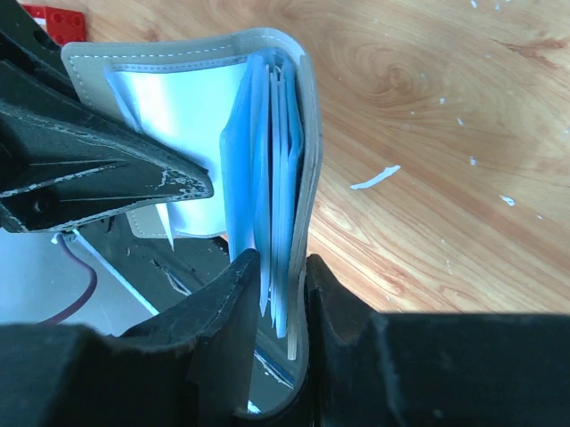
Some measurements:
how far away is the surface at (552, 152) from the camera in this shot
Reply in plain English.
Answer: The surface at (552, 152) sits about 17.2 cm away.
The surface at (443, 290) is how far from the camera? Reply in plain English.
Answer: Around 21.9 cm.
How much distance separates the camera from the surface at (486, 229)? Reply in plain English.
Answer: Somewhere near 19.7 cm.
Taking depth into account, what's the distance between the surface at (507, 211) and the surface at (375, 166)? Reply in plain English.
Answer: Around 7.3 cm, point to point.
Between the surface at (507, 211) and the surface at (328, 315), what's closest to the camera? Reply in plain English.
Answer: Closer: the surface at (328, 315)
Which object, the surface at (239, 213) or the surface at (375, 166), has more distance to the camera? Reply in plain English.
Answer: the surface at (375, 166)
Measure the straight-line distance from the surface at (552, 152) to the surface at (443, 290). Reply in plain English.
Answer: Looks like 9.3 cm.
